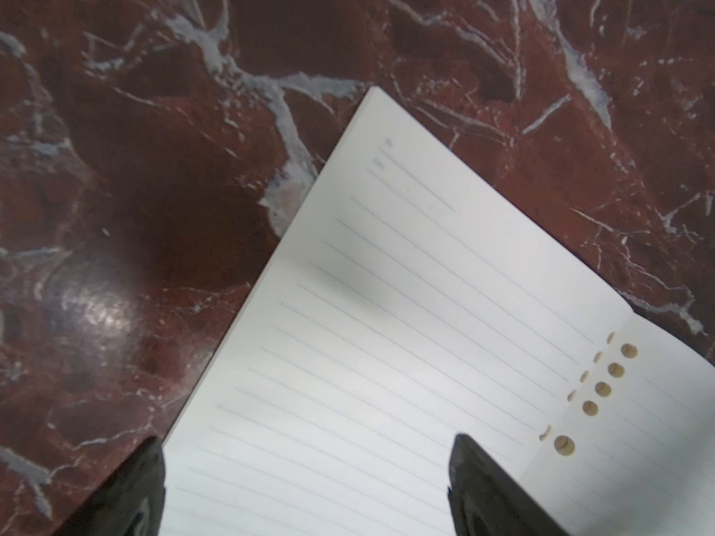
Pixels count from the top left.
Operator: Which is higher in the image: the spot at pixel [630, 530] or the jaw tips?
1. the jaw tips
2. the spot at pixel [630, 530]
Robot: 1. the jaw tips
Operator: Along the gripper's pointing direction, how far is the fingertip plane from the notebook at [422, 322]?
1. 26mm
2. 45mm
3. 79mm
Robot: 2. 45mm
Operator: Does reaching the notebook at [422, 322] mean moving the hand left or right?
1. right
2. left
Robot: 1. right
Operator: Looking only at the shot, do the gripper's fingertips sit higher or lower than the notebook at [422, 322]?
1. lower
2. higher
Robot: 1. lower
